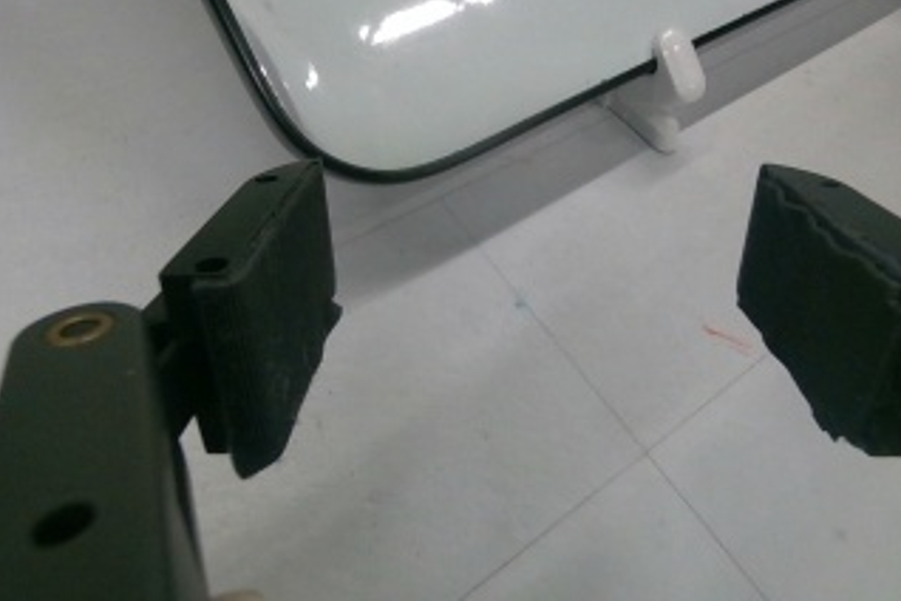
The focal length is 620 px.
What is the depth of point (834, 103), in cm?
23.0
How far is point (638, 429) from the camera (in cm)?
15.2
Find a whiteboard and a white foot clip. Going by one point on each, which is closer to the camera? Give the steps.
Whiteboard: pixel (423, 32), depth ≈ 14.9 cm
White foot clip: pixel (641, 103), depth ≈ 19.8 cm
Compare the depths: 14.9 < 19.8
Closer: whiteboard
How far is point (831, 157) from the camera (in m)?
0.214
